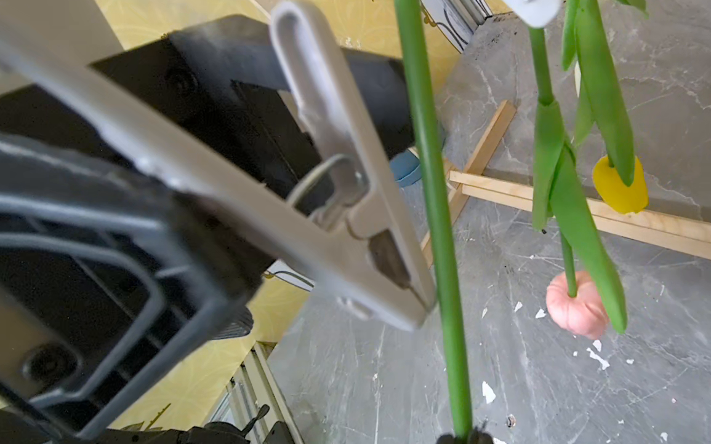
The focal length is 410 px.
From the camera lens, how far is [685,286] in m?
0.284

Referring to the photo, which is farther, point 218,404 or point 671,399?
point 218,404

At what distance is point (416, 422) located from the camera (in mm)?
440

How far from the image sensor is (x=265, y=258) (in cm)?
9.0

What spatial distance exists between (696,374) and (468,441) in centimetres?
28.7

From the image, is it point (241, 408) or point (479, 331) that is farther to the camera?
point (241, 408)

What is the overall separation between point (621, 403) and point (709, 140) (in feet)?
0.789

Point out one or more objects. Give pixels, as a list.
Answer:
- end peg (351,205)
- pink flower (577,304)

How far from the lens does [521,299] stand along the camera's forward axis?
405 mm

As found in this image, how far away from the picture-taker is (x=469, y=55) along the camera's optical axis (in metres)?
0.753

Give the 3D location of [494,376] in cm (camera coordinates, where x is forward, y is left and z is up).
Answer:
(39.0, -13.7, -14.3)

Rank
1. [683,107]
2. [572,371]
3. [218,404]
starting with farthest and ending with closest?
[218,404] → [683,107] → [572,371]

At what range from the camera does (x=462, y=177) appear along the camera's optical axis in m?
0.511

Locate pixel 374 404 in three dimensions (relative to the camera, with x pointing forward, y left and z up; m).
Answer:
(0.504, -0.028, -0.202)

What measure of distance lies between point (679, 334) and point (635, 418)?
0.069 meters

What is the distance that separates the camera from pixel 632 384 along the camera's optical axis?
28.6cm

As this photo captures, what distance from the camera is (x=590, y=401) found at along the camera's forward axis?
1.004 feet

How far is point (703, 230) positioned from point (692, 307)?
62mm
